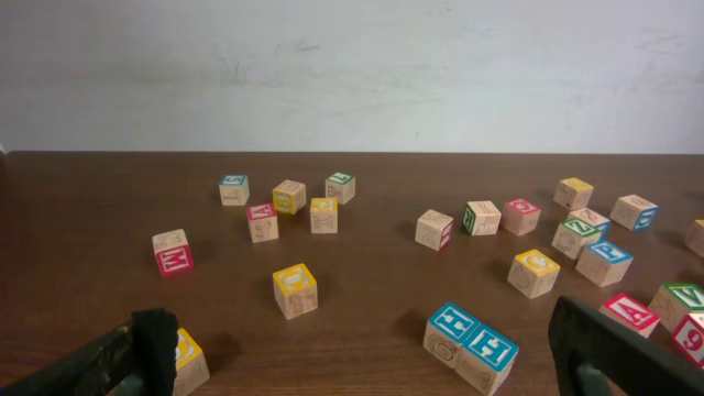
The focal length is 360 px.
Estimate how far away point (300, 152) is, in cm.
63.2
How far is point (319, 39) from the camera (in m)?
0.540
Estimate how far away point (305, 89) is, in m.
0.578
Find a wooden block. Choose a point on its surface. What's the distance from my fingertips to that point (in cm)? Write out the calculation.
Where the fingertips would meet: at (348, 325), depth ≈ 9.5 cm
Wooden block: at (172, 249), depth ≈ 35.0 cm
Ahead = object depth - fingertip depth = 35.0 - 9.5 = 25.5 cm
Right of the fingertips ≈ -17.6 cm
Down from the fingertips ≈ 1.6 cm
Distance = sqrt(ahead^2 + right^2 + down^2) = sqrt(25.5^2 + (-17.6)^2 + 1.6^2) = 31.0 cm
